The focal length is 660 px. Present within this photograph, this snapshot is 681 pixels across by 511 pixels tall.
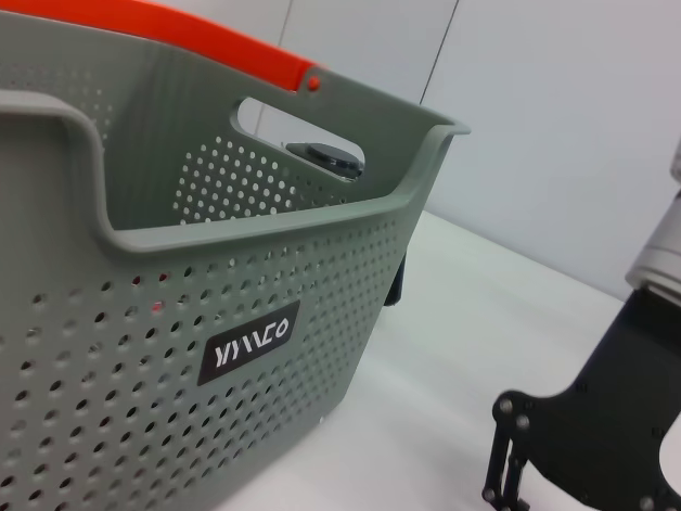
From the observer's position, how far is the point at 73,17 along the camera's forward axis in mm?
409

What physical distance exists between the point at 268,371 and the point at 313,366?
0.047m

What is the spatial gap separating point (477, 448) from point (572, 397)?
0.137 meters

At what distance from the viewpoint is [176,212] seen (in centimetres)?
49.5

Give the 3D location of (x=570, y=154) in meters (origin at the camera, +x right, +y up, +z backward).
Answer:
(0.298, 0.131, -0.866)

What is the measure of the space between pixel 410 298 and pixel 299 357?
337 millimetres

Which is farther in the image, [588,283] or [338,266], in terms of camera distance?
[588,283]

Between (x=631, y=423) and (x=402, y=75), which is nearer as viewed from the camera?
(x=631, y=423)

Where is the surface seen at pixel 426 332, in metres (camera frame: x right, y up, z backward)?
(0.074, -0.067, -0.571)

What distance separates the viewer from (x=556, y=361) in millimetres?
602

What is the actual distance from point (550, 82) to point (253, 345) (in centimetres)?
72.0

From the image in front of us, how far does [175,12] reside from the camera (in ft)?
1.502

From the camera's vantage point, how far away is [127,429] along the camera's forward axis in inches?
8.70

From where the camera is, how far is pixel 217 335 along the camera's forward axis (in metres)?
0.237

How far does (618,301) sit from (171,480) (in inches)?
28.80

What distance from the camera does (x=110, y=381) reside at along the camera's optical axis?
8.02 inches

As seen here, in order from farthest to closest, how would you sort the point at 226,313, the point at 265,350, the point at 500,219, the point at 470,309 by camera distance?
the point at 500,219 > the point at 470,309 > the point at 265,350 > the point at 226,313

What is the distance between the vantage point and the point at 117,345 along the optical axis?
19.9 cm

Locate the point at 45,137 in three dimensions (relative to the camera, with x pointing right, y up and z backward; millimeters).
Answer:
(-65, 26, -145)

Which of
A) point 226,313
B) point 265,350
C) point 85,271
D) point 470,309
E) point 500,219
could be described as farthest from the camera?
point 500,219

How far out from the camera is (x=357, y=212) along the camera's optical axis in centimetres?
27.5

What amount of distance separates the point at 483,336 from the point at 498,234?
35.9 cm
